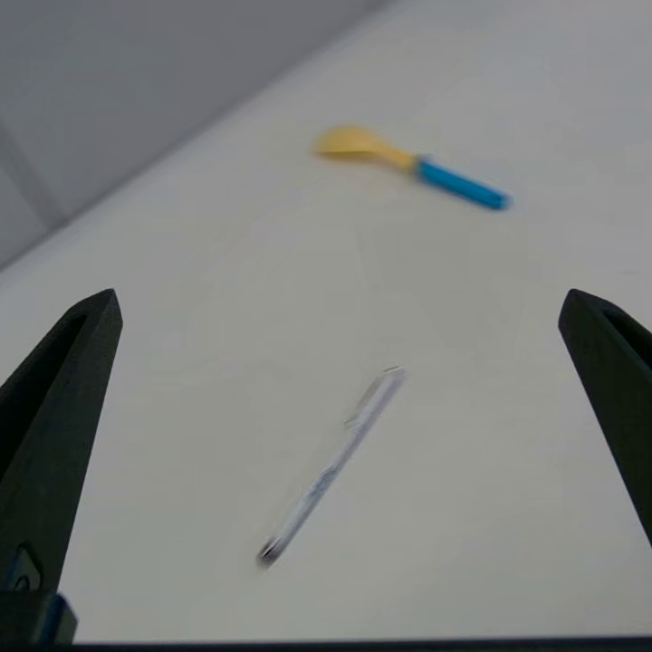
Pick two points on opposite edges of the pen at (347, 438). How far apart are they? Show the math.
True span ≈ 14.5 cm
Edges: (261, 564), (397, 367)
Span in pixels = √((397 − 261)² + (564 − 367)²) = 239 px
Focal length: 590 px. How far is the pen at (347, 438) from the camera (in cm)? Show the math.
Depth = focal length × true span ÷ span in pixels = 590 × 14.5 ÷ 239 = 35.8 cm
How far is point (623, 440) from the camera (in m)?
0.097
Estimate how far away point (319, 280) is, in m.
0.433
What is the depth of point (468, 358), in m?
0.375
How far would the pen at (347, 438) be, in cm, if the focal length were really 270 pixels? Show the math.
Depth = focal length × true span ÷ span in pixels = 270 × 14.5 ÷ 239 = 16.4 cm
